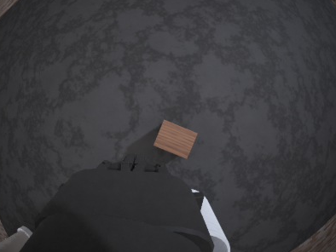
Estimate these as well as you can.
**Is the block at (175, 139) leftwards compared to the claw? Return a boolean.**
False

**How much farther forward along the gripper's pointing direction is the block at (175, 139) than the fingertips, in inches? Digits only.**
2

